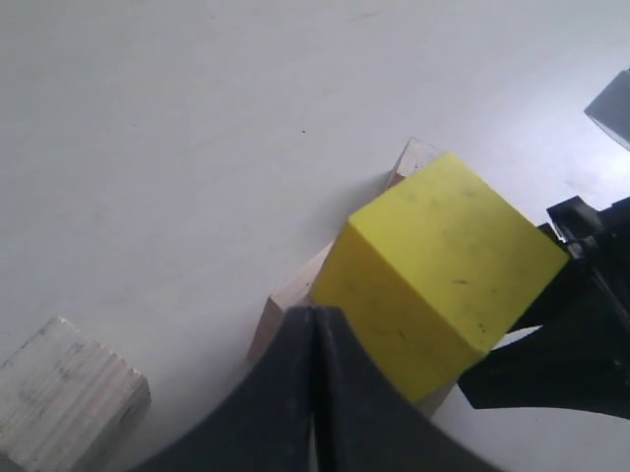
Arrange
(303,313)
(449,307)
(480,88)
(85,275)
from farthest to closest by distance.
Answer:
(480,88)
(85,275)
(449,307)
(303,313)

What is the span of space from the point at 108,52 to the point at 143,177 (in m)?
0.12

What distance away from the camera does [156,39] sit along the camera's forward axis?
394mm

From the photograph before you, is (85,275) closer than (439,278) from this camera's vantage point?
No

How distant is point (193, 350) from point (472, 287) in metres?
0.17

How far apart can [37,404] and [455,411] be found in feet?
0.69

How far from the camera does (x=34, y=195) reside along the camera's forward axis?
29.4cm

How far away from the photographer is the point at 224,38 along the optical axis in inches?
16.27

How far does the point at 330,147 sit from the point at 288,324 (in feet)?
0.91

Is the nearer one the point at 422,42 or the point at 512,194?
the point at 512,194

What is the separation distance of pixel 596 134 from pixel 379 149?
0.23 metres

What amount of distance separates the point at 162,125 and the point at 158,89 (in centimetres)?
3.6

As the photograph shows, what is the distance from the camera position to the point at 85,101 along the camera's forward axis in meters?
0.34

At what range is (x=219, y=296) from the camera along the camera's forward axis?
285 mm

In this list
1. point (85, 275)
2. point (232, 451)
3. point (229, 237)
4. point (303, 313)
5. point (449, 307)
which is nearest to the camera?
point (232, 451)

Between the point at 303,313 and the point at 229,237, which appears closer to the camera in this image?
the point at 303,313

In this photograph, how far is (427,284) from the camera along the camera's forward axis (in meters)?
0.15

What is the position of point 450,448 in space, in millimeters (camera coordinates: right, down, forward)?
(18, 31, 64)

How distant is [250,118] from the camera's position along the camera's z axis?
0.37m

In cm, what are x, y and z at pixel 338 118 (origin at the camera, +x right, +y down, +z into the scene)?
(2.0, -7.7, 39.1)

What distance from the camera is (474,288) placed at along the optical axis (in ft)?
0.51

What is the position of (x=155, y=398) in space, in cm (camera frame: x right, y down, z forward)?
(-8.0, 9.4, 24.7)

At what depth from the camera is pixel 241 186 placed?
1.091 feet
